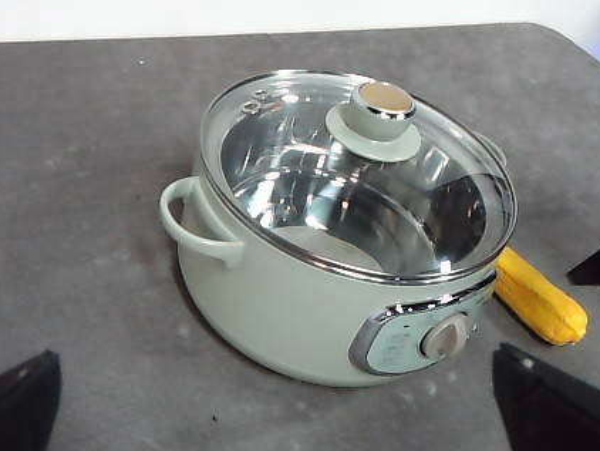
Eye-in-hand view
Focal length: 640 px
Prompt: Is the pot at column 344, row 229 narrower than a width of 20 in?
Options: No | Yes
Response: Yes

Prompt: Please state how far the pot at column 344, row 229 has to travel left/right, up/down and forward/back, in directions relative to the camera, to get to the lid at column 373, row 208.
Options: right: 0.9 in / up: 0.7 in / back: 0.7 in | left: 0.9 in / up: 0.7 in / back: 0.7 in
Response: right: 0.9 in / up: 0.7 in / back: 0.7 in

